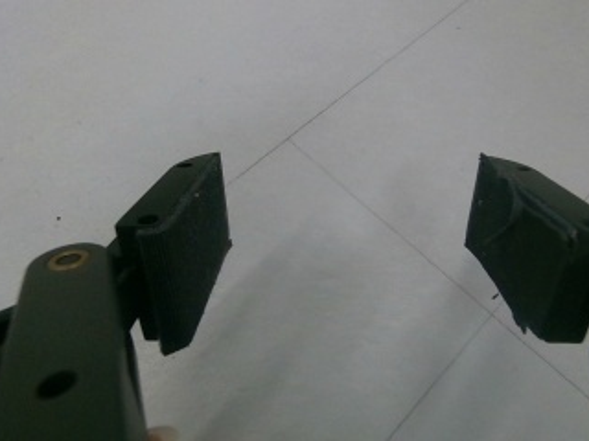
the surface at (146, 248) distance from viewpoint - 7.6 cm
distance the surface at (26, 105) to the surface at (448, 179) - 16.8 cm
proximity winner the surface at (26, 105) vs the surface at (144, 302) - the surface at (144, 302)
